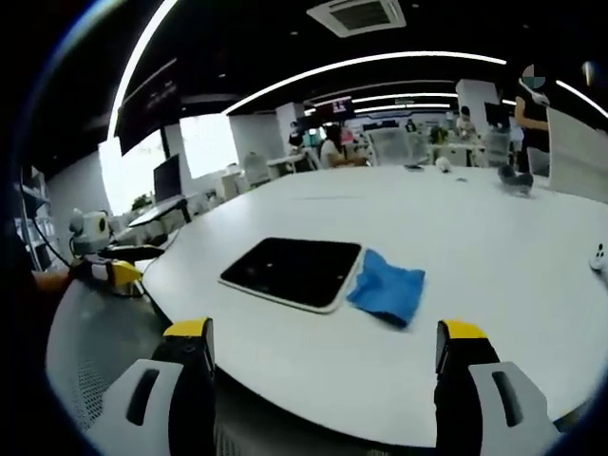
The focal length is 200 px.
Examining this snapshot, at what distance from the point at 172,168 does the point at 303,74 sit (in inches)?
176.07

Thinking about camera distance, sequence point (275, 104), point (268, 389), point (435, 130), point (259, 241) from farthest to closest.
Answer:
point (275, 104)
point (435, 130)
point (259, 241)
point (268, 389)

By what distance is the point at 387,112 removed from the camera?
498.3 cm

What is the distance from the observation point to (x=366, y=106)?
16.967 ft

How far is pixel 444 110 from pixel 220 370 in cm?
654.8

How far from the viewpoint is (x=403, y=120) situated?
15.981 ft

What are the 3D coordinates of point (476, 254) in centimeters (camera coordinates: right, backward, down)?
(26.2, -25.1, 3.5)

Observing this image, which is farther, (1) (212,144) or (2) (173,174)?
(1) (212,144)

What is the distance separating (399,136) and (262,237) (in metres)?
1.645

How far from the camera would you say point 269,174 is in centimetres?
380.8

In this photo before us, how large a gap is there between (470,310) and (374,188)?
573 mm

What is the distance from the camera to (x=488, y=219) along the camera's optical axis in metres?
0.333

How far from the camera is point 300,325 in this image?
0.220 metres

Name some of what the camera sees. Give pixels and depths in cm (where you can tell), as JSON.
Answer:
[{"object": "mirror", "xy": [293, 270]}, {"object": "cleaning cloth", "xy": [388, 293], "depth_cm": 22.0}, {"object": "tabletop", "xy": [494, 247]}]

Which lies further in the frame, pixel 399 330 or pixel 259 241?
pixel 259 241

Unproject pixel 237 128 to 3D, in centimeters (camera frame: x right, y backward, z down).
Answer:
(-242.3, -520.9, -317.5)

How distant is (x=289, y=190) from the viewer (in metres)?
0.927

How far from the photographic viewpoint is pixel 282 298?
0.261 meters
